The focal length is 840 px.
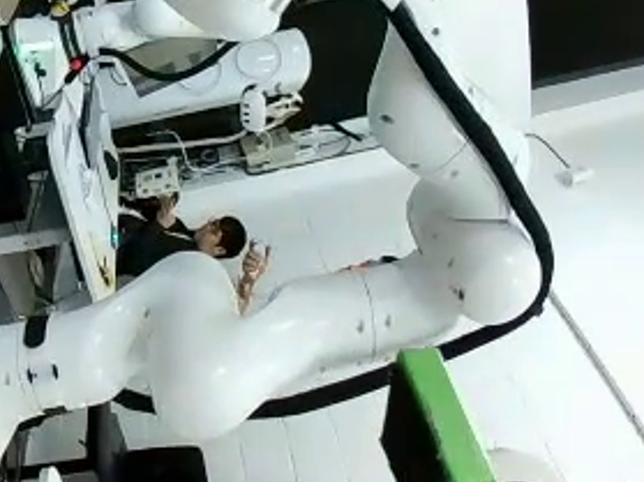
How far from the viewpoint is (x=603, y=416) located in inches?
133.86

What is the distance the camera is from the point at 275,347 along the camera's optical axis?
2.850ft

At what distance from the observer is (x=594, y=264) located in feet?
13.656

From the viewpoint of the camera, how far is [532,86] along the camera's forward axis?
5.272 metres

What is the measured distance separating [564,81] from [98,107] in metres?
3.566

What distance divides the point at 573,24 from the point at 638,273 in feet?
6.092

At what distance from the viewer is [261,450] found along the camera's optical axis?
353.2 cm

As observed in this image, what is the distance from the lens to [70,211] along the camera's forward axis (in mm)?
1987

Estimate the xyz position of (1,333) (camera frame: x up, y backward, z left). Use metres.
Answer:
(-0.109, -0.883, 0.353)

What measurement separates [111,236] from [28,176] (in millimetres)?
520

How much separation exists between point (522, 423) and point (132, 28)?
94.37 inches

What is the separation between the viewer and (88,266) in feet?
6.824

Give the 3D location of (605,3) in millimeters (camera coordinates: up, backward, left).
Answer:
(1467, -5077, -1886)

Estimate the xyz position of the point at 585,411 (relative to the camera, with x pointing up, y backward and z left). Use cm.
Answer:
(-74.1, -344.7, -114.3)

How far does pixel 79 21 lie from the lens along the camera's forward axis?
6.192 feet

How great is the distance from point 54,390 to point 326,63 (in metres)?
4.307

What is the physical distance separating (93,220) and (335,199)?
2774mm

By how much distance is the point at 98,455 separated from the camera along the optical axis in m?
3.053
